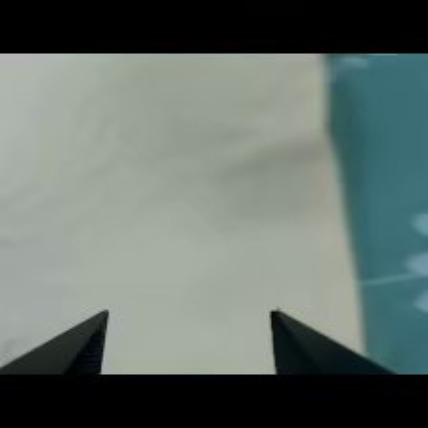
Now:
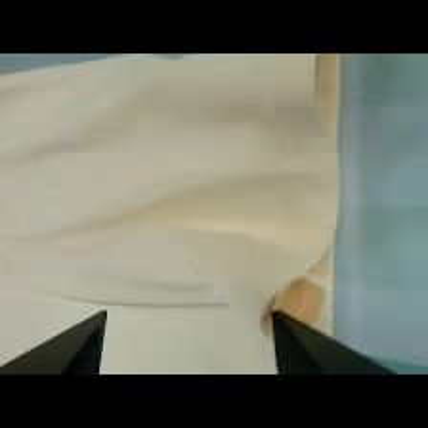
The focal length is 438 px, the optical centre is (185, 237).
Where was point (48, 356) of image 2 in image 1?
on the gripper
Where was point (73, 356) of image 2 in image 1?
on the gripper
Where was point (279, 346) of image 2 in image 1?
on the gripper
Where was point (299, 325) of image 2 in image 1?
on the gripper
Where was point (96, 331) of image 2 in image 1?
on the gripper
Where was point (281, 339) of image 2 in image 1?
on the gripper
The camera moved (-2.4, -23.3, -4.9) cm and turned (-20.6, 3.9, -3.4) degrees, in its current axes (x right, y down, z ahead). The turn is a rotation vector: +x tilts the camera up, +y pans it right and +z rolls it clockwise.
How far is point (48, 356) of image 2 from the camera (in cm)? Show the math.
Same point in image 1: it moves with the camera, so can't triangulate
Depth ~ 14.4 cm
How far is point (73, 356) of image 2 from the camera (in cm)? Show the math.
Same point in image 1: it moves with the camera, so can't triangulate
Depth ~ 15.2 cm
